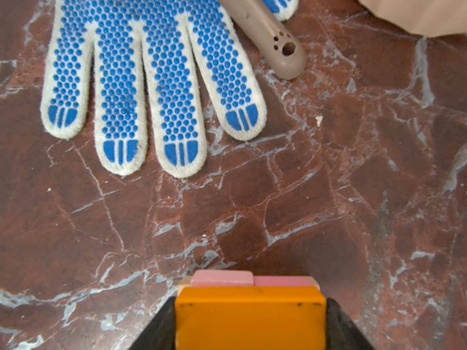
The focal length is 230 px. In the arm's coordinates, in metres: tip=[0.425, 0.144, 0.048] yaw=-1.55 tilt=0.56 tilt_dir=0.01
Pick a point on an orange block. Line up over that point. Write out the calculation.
Orange block: at (250, 337)
Going straight down, the gripper lands at: (245, 308)
Error right in the picture ≈ 0.001 m
Error up in the picture ≈ -0.006 m
Picture right, in the arm's axes = (cos(yaw), sin(yaw)) = (cos(-1.55), sin(-1.55)) = (0.021, -1.000)
Picture up, in the arm's axes = (-sin(yaw), cos(yaw)) = (1.000, 0.021)
Move = error right * picture right + error up * picture up = 0.001 * (0.021, -1.000) + (-0.006) * (1.000, 0.021) = (-0.006, -0.001) m
Goal = tip + move = (0.425, 0.144) + (-0.006, -0.001) = (0.419, 0.143) m
Distance to move = sqrt((-0.006)^2 + (-0.001)^2) = 0.006 m
Lined up to begin with (within 0.02 m)? 0.006 < 0.02, so yes
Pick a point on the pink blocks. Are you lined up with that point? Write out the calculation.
Pink blocks: at (224, 278)
Going straight down, the gripper lands at: (245, 308)
Error right in the picture ≈ -0.011 m
Error up in the picture ≈ 0.008 m
Picture right, in the arm's axes = (cos(yaw), sin(yaw)) = (cos(-1.55), sin(-1.55)) = (0.021, -1.000)
Picture up, in the arm's axes = (-sin(yaw), cos(yaw)) = (1.000, 0.021)
Move = error right * picture right + error up * picture up = -0.011 * (0.021, -1.000) + 0.008 * (1.000, 0.021) = (0.008, 0.011) m
Goal = tip + move = (0.425, 0.144) + (0.008, 0.011) = (0.433, 0.155) m
Distance to move = sqrt(0.008^2 + 0.011^2) = 0.014 m
Lined up (within 0.02 m)? 0.014 < 0.02, so yes
